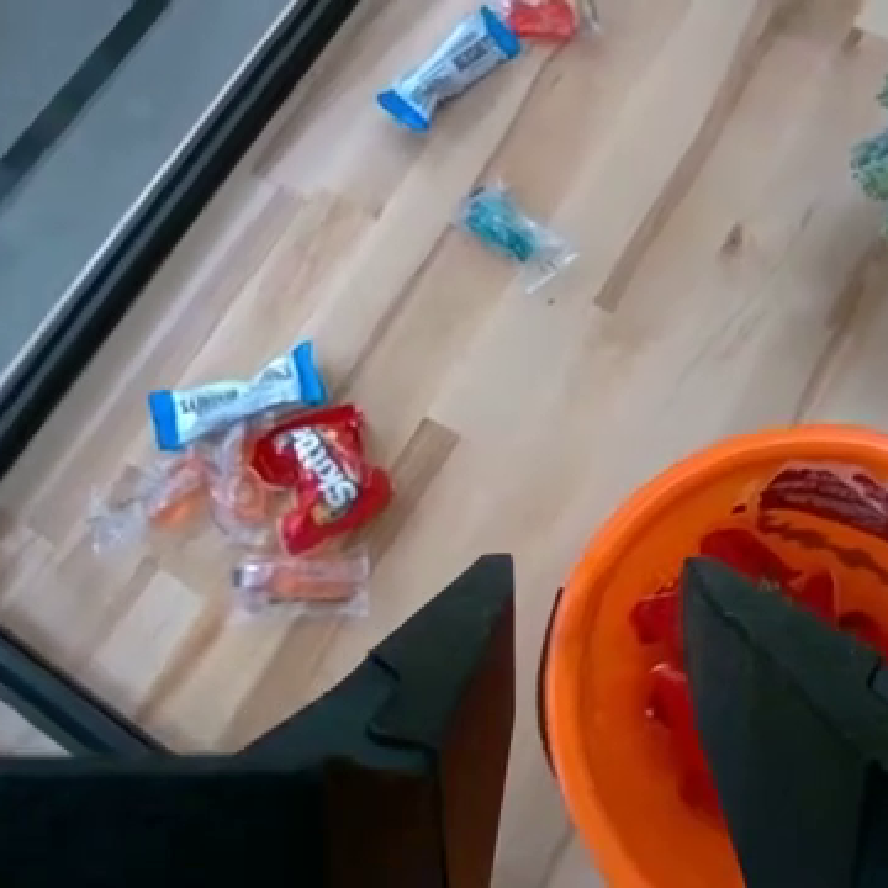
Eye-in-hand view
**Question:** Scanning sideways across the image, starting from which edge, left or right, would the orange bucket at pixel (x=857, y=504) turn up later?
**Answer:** left

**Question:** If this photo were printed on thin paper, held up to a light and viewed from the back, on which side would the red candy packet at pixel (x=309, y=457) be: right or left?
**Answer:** right

